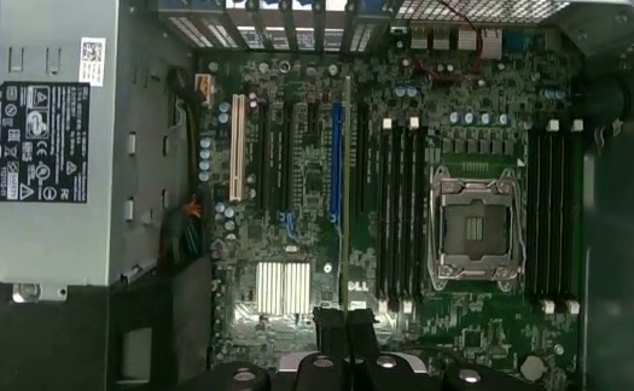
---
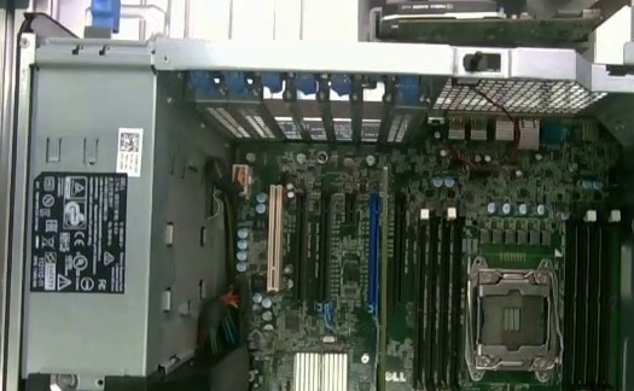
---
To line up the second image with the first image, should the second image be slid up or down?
Up.
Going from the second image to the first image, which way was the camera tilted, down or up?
Down.
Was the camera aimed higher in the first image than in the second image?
No.
